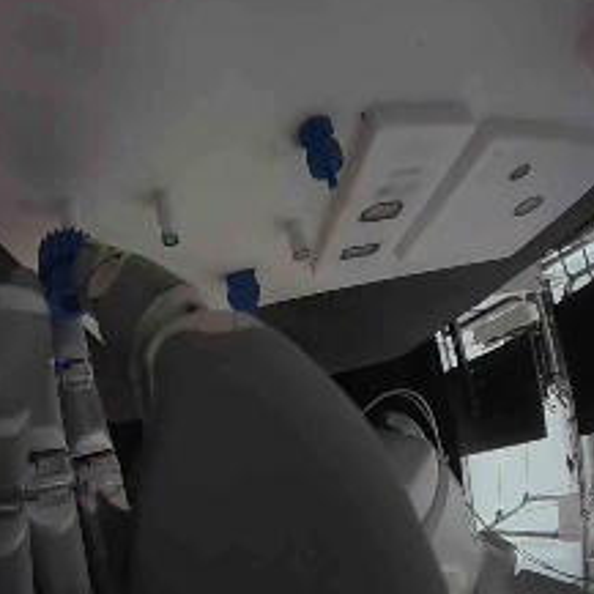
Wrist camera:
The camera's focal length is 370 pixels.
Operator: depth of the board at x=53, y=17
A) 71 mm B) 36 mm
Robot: A) 71 mm
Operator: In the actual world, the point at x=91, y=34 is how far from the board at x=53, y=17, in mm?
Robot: 11 mm
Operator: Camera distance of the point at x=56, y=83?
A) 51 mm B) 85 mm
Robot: B) 85 mm
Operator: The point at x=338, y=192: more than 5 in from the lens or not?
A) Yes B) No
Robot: A) Yes
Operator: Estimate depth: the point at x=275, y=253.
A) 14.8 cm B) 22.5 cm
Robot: B) 22.5 cm
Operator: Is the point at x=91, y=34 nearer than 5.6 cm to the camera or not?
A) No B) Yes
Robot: A) No
